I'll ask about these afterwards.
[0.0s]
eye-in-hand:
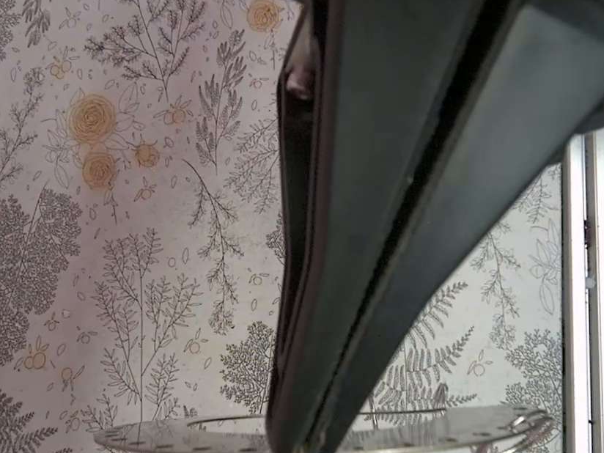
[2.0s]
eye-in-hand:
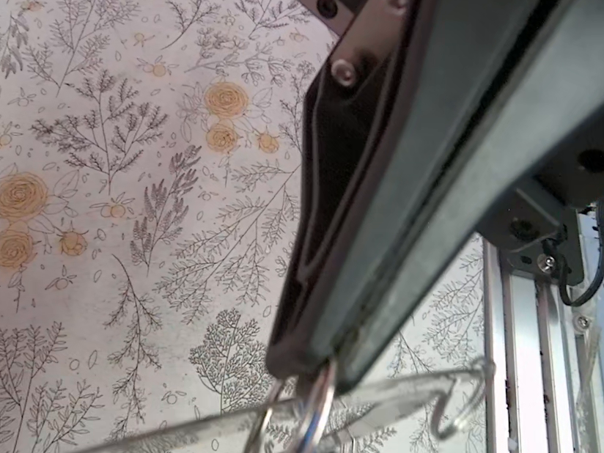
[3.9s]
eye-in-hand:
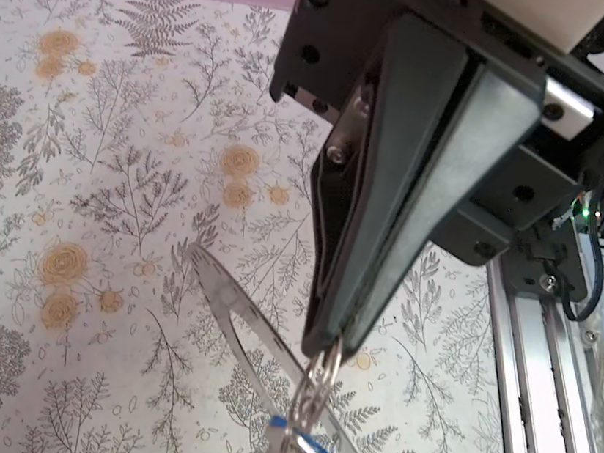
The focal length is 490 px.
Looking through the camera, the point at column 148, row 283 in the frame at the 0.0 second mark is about 0.375 m away.
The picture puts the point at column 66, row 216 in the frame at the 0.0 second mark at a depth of 0.389 m.
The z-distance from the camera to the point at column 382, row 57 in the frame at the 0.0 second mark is 0.067 m.
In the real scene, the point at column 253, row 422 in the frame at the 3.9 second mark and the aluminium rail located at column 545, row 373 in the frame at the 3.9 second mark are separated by 0.238 m, point to point.
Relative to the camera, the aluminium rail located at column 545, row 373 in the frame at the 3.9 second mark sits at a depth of 0.399 m.
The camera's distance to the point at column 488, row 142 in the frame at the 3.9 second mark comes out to 0.122 m.
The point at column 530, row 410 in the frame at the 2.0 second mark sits 0.363 m from the camera.
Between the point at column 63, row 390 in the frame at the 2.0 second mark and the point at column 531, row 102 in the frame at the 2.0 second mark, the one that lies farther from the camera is the point at column 63, row 390 in the frame at the 2.0 second mark.
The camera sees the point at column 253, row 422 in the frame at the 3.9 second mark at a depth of 0.363 m.
